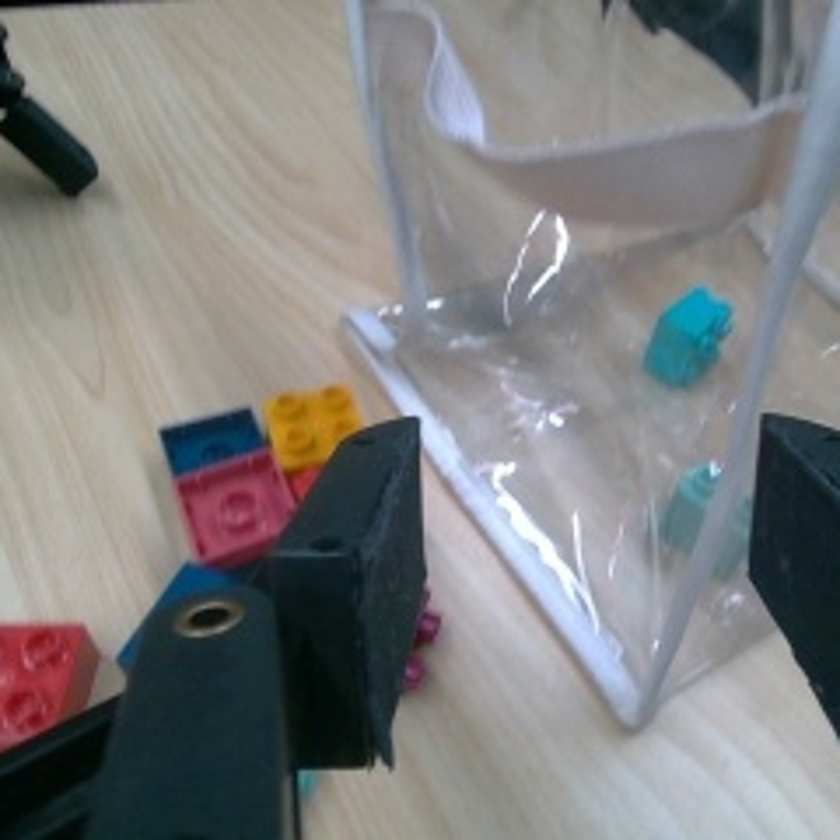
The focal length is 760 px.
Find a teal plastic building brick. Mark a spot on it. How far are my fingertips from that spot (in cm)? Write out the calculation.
Where the fingertips would meet: pixel (587, 478), depth ≈ 11.2 cm
Teal plastic building brick: pixel (694, 323), depth ≈ 32.0 cm
Forward = object depth − fingertip depth = 32.0 − 11.2 = 20.8 cm
Right of the fingertips ≈ 6.2 cm
Down from the fingertips ≈ -5.0 cm
Total distance = √(forward² + right² + down²) = √(20.8² + 6.2² + (-5.0)²) = 22.3 cm
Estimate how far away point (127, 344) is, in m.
0.30
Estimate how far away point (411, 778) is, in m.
0.21
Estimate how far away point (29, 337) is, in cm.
29.2
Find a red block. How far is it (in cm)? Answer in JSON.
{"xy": [15, 673], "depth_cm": 19.6}
